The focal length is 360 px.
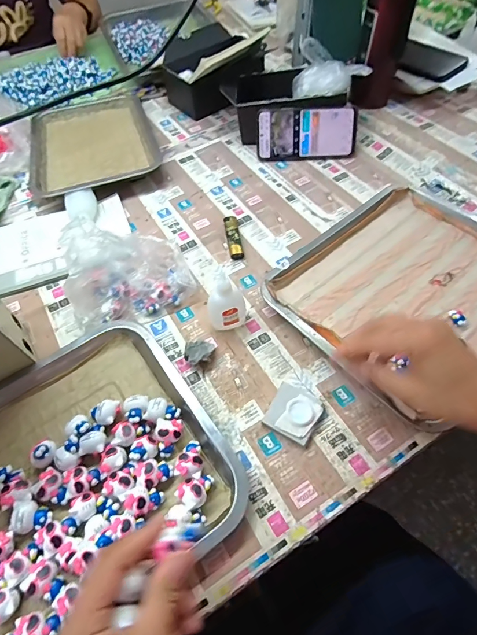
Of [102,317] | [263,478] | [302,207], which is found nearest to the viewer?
[263,478]

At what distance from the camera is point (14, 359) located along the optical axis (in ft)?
1.235

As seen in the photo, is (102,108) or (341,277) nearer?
(341,277)

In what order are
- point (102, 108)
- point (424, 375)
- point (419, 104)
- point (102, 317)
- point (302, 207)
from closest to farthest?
1. point (424, 375)
2. point (102, 317)
3. point (302, 207)
4. point (419, 104)
5. point (102, 108)

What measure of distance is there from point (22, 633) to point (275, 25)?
1.066 meters

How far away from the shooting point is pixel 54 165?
0.616 metres

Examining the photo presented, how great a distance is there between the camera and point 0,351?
363 millimetres

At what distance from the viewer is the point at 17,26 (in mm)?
852

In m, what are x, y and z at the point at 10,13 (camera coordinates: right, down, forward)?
(-0.519, -0.692, 0.825)

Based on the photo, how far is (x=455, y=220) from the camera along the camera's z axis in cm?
50.4

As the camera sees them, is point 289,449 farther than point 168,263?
No

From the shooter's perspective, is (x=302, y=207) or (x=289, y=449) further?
(x=302, y=207)

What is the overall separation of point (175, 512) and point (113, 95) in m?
0.794

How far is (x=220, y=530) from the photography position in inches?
12.11

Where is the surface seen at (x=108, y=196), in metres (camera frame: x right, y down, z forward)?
(-0.205, -0.190, 0.572)

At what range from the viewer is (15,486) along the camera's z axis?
331 mm

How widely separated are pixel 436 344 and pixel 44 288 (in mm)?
468

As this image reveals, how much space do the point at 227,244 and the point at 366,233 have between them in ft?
0.649

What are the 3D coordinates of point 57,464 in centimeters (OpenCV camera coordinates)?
(-17.2, 13.9, 34.4)

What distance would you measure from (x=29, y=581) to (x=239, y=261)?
39.6 cm

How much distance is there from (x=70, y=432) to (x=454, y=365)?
342mm

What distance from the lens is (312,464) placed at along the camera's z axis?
35.4cm

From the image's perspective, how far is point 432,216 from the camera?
20.54 inches
